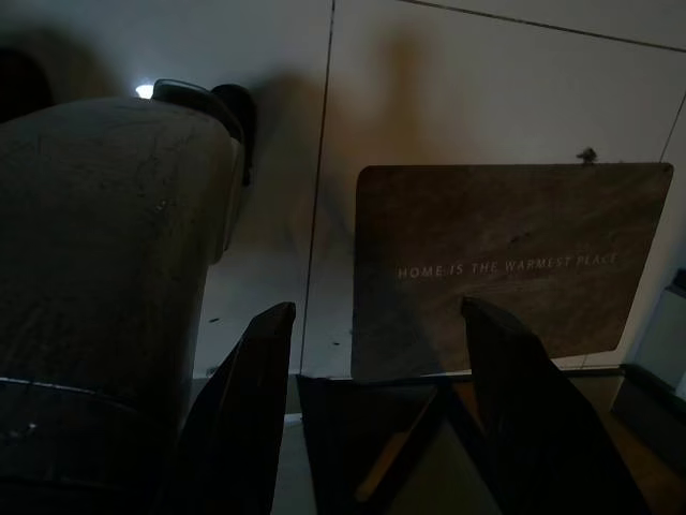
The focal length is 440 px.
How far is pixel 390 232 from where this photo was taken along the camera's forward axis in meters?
0.656

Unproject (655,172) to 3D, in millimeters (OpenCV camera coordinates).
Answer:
(502, -127, 702)

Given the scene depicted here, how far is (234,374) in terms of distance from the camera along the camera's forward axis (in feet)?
0.249

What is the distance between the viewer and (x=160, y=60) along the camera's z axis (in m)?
0.520

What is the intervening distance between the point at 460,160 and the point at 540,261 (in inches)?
9.09

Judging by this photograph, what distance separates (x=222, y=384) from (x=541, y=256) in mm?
728

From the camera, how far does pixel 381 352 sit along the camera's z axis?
28.42 inches

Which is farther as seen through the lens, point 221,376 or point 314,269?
point 314,269

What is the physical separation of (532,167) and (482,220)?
10.7 cm

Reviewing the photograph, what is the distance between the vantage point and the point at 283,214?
0.619m

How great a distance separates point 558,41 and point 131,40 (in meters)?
0.556

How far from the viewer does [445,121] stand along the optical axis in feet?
2.000

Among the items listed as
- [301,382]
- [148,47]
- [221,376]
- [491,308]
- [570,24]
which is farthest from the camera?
[301,382]

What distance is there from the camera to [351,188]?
622 mm

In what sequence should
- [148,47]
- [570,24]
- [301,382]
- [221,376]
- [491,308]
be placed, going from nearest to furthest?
[221,376] < [491,308] < [148,47] < [570,24] < [301,382]

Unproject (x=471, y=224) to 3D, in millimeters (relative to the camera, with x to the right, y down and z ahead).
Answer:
(195, -40, 673)

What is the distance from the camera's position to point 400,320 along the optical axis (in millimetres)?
708

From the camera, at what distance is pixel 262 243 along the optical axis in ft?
2.061

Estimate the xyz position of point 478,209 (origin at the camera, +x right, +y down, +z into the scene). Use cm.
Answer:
(20.5, -6.3, 66.7)

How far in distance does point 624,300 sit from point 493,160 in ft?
1.256

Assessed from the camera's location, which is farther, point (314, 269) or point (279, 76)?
point (314, 269)

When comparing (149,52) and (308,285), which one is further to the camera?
(308,285)

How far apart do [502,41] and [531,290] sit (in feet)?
1.290
